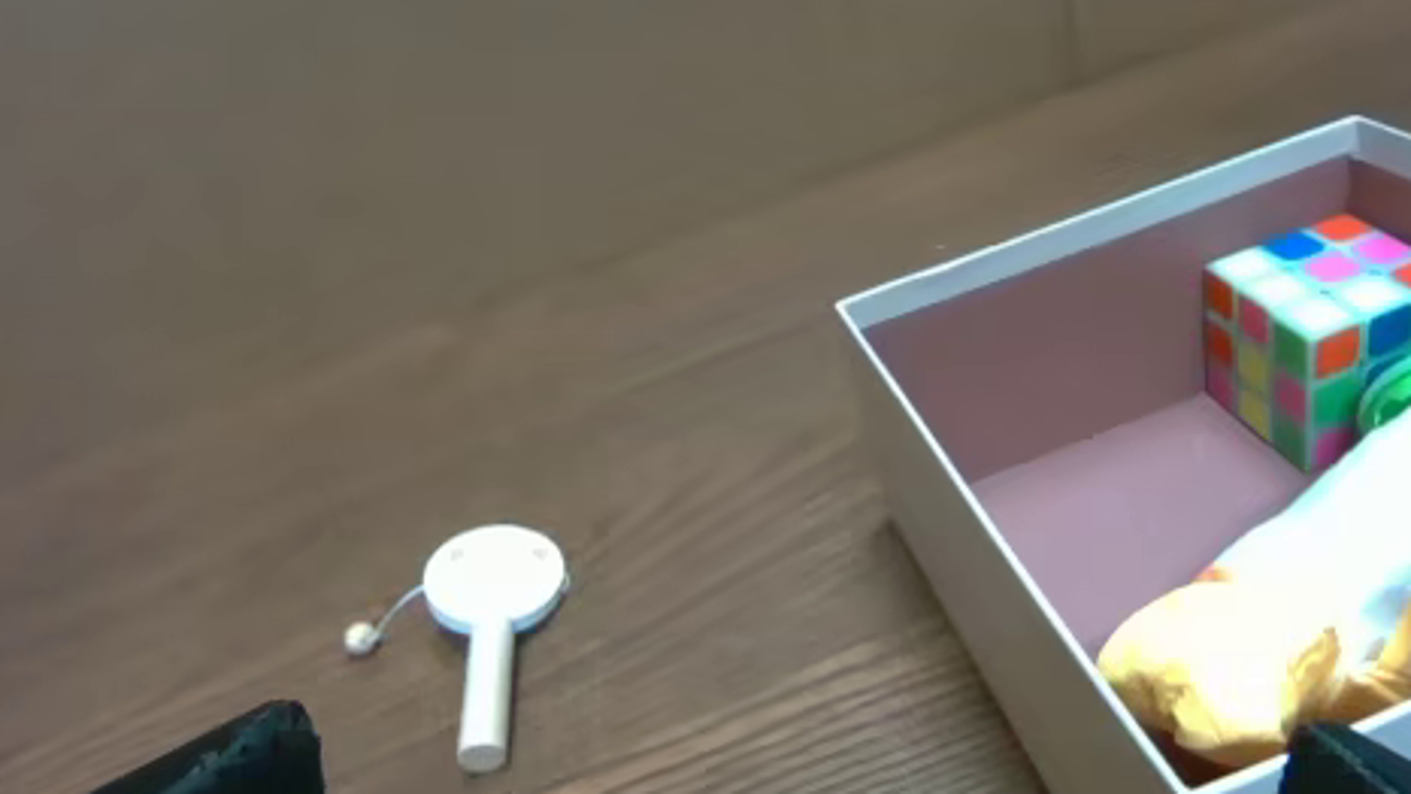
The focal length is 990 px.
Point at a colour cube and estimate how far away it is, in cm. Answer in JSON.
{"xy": [1330, 298], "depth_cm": 30.7}
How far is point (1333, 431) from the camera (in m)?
0.316
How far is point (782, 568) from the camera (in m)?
0.348
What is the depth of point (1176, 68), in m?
0.619
